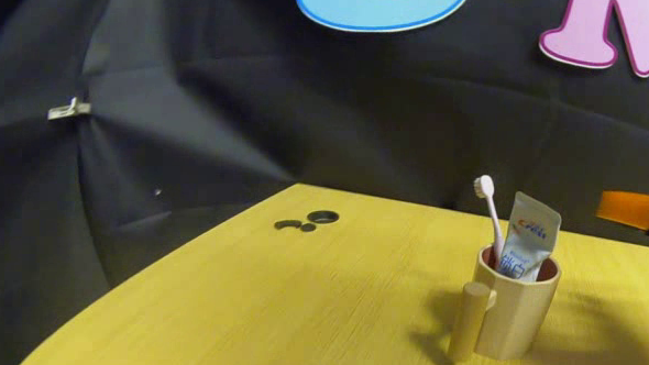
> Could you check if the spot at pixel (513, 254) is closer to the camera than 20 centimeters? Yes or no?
no
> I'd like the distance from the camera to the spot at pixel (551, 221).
Its depth is about 21.0 centimeters.
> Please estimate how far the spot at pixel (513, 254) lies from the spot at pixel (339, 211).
Somewhere around 37.9 centimeters.
